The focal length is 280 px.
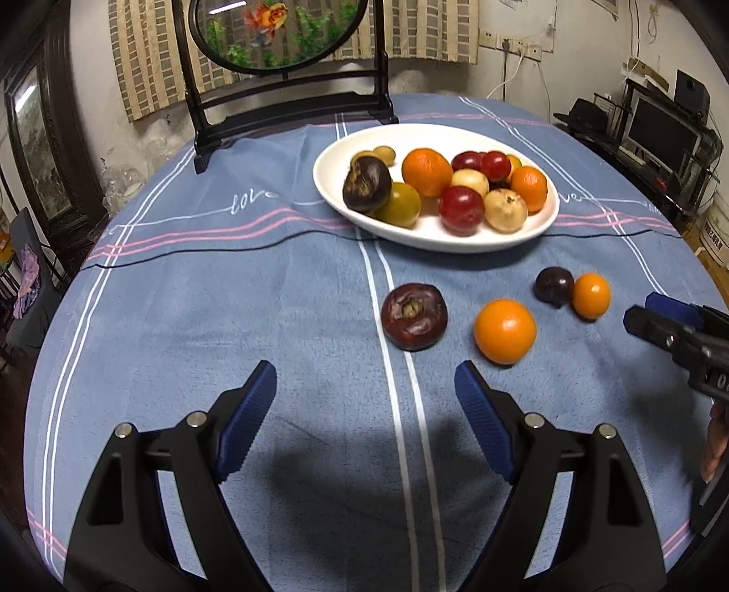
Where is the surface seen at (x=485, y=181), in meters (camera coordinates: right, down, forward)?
(0.109, -0.097, 0.224)

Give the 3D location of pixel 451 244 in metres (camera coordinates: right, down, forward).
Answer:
(0.060, -0.030, 0.184)

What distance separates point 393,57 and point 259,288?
40.92 inches

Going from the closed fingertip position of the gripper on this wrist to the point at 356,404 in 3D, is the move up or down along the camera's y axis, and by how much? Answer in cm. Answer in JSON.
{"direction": "down", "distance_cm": 3.0}

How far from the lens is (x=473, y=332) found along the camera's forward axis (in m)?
0.173

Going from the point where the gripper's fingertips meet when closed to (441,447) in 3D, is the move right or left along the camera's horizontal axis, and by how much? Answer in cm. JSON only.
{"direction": "right", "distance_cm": 4.1}

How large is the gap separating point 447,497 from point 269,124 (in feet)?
1.823

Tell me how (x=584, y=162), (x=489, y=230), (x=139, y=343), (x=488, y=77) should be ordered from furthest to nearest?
(x=488, y=77) → (x=584, y=162) → (x=489, y=230) → (x=139, y=343)

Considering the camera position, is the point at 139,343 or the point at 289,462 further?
the point at 139,343

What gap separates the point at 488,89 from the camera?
0.910 meters

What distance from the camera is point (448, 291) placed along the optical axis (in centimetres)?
19.4

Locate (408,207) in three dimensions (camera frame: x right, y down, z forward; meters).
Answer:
(0.035, -0.064, 0.212)

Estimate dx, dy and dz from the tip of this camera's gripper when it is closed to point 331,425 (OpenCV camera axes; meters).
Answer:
(-0.018, 0.040, 0.009)

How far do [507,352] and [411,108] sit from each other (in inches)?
21.32

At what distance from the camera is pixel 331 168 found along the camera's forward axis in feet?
0.922

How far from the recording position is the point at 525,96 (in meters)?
0.914

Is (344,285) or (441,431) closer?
(441,431)

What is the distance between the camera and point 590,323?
166 millimetres

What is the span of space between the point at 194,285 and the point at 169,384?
3.51 inches

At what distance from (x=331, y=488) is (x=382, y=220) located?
0.624ft

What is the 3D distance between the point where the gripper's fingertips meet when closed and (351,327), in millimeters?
50

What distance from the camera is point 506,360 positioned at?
14.4cm

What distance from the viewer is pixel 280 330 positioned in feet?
0.588

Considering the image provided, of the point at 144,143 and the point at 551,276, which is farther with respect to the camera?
the point at 144,143

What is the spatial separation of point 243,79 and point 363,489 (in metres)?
1.152

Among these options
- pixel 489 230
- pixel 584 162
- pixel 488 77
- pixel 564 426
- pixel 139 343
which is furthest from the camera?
pixel 488 77

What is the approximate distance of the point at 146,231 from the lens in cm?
26.5
